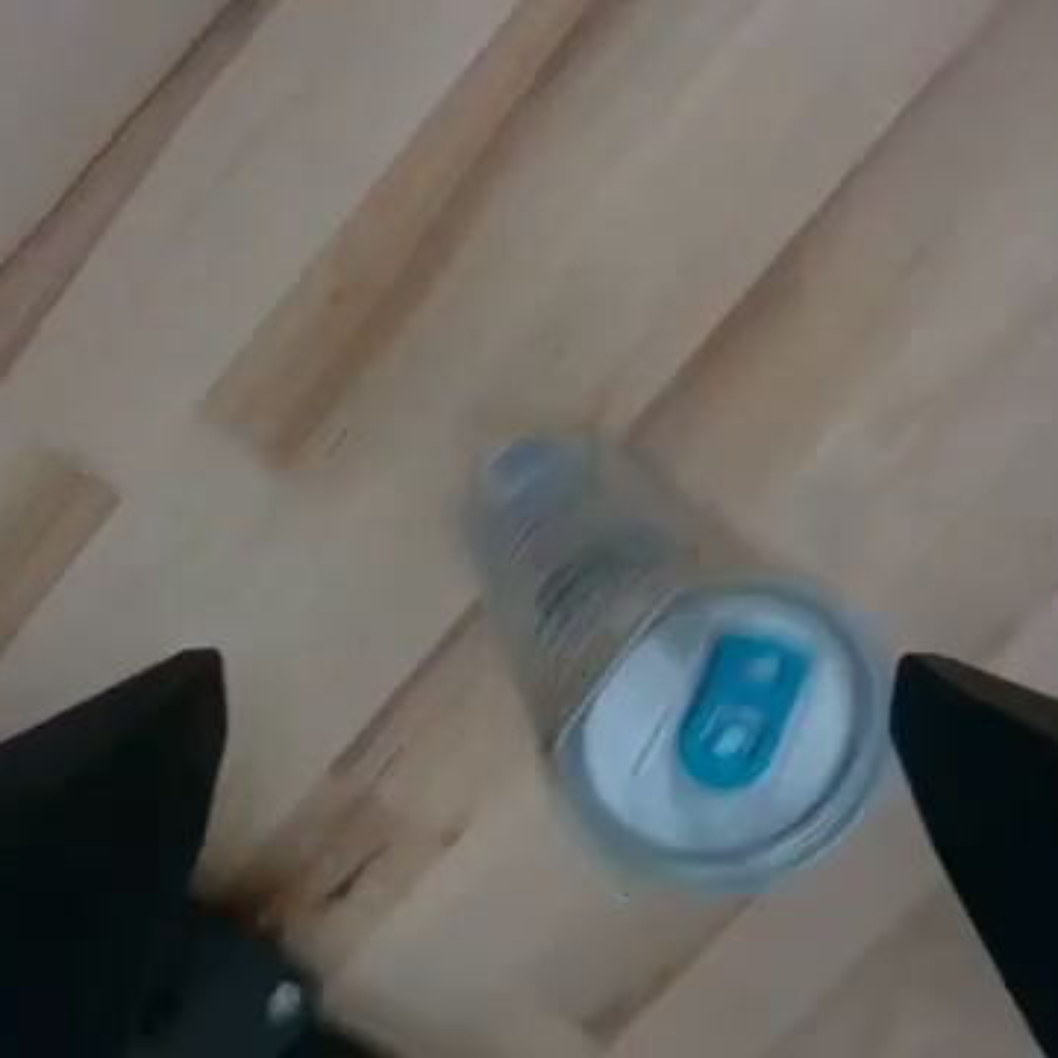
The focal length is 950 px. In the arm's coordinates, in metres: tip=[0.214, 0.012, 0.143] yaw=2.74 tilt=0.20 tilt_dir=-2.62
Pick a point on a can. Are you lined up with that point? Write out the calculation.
Can: pixel (700, 671)
Spot straight below the gripper: (462, 503)
Offset right in the picture ≈ 0.023 m
Offset up in the picture ≈ -0.005 m
Picture right, in the arm's axes = (cos(yaw), sin(yaw)) = (cos(2.74), sin(2.74)) = (-0.920, 0.391)
Picture up, in the arm's axes = (-sin(yaw), cos(yaw)) = (-0.391, -0.920)
Move = offset right · picture right + offset up · picture up = 0.023 · (-0.920, 0.391) + (-0.005) · (-0.391, -0.920) = (-0.019, 0.014) m
Goal = tip + move = (0.214, 0.012) + (-0.019, 0.014) = (0.195, 0.026) m
Length of the move = √((-0.019)² + 0.014²) = 0.024 m
Lined up (within 0.02 m)? 0.024 ≥ 0.02, so no
